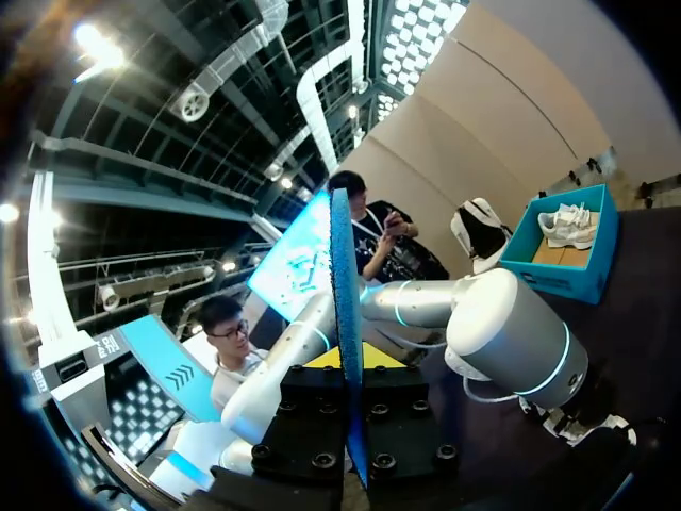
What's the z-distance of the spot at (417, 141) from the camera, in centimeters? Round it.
187 cm from the camera.
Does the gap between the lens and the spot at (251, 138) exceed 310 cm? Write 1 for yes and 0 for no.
1
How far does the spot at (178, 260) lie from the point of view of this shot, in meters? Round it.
It's roughly 5.66 m from the lens.
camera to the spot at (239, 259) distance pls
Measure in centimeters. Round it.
The camera is 759 cm from the spot at (239, 259).
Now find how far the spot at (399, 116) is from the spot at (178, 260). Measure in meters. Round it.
Roughly 7.45 m in a straight line.
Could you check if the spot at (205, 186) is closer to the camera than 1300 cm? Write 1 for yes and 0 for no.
1
